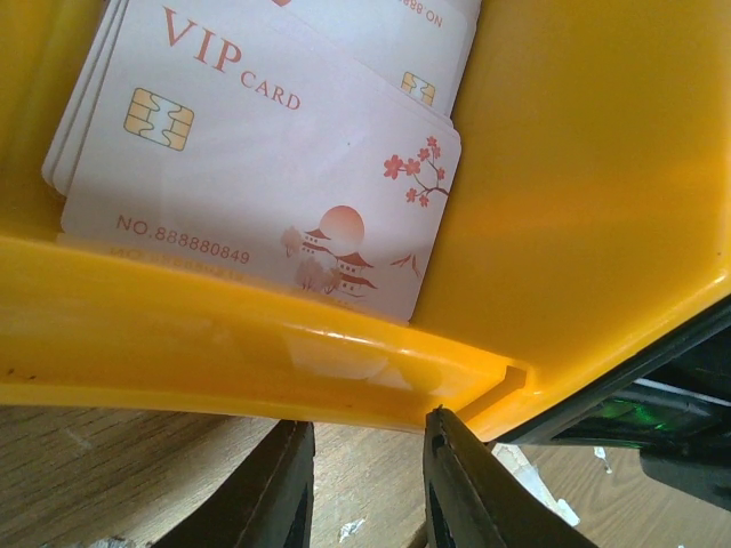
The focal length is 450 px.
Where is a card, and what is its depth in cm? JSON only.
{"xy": [244, 153], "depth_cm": 9.9}
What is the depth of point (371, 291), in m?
0.12
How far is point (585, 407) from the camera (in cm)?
10.0
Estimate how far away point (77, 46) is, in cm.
9.0
